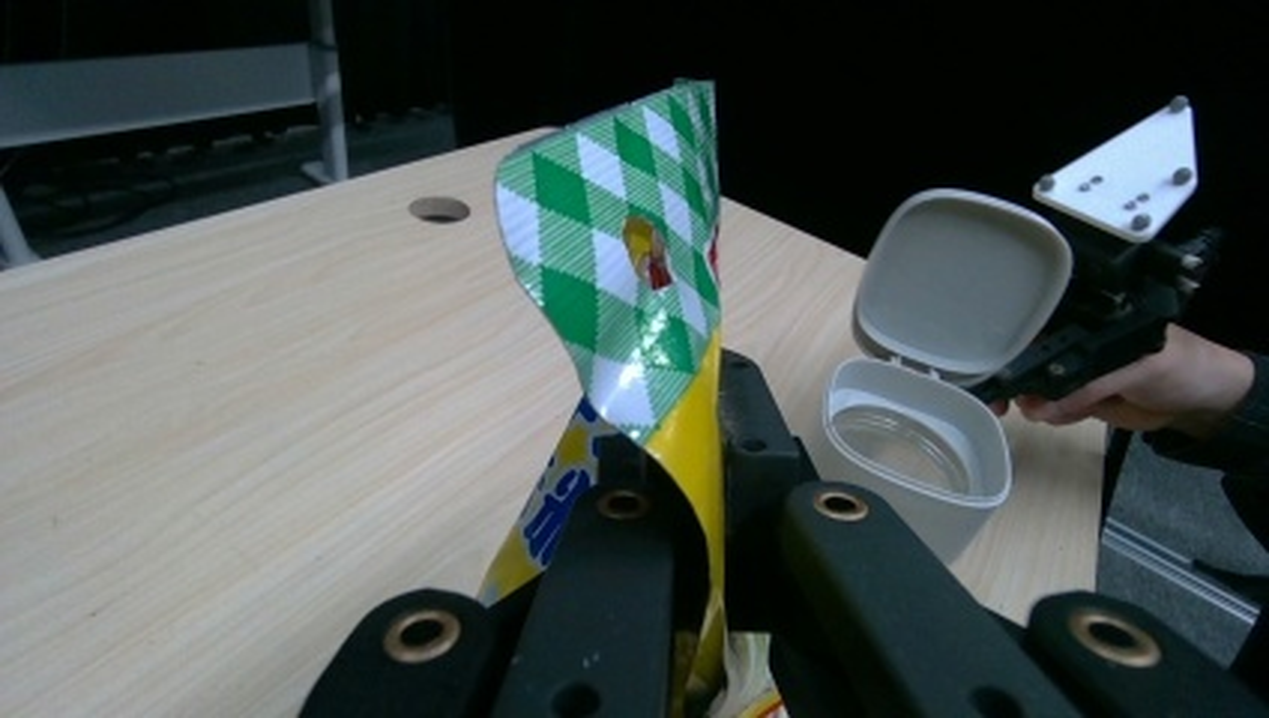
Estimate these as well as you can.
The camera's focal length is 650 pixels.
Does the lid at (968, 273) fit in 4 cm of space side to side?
No.

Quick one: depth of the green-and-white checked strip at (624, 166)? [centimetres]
7.3

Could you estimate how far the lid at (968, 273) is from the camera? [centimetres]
28.1

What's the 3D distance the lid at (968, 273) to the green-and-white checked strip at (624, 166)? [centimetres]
25.5

